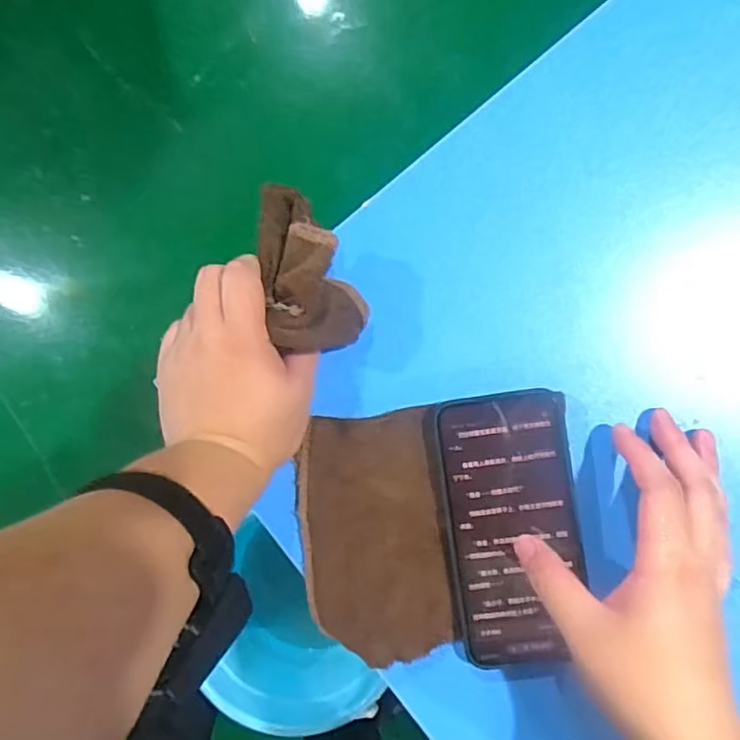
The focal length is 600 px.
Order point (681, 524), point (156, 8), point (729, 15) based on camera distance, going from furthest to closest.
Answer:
point (156, 8), point (729, 15), point (681, 524)

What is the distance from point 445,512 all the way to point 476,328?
0.12 metres

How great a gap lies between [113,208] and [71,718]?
40.34 inches

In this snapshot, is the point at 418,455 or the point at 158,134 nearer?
the point at 418,455

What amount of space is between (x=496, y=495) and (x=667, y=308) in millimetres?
159

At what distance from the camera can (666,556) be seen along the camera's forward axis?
303 mm

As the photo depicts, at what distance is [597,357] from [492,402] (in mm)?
76

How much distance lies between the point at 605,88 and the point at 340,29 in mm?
891

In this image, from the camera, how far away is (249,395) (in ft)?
1.09

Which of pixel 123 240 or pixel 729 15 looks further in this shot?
pixel 123 240

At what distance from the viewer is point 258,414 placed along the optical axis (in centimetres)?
33.7

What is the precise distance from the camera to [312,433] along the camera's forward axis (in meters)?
0.37

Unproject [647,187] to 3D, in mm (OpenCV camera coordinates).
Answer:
(174, -114, 373)

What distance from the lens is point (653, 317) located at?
1.223 feet

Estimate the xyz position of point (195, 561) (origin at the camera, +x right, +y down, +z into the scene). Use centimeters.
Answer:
(-7.9, 8.6, 26.9)

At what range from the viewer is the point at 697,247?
0.37 metres

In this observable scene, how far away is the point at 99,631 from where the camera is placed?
0.20 m

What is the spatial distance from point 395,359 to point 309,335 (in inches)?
2.60

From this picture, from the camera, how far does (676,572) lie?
0.30 meters

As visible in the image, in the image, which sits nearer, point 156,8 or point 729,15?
point 729,15

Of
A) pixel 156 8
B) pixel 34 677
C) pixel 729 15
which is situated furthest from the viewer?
pixel 156 8

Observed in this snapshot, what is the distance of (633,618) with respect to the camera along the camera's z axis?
29.6 centimetres

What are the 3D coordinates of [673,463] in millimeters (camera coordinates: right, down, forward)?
(172, 53, 337)
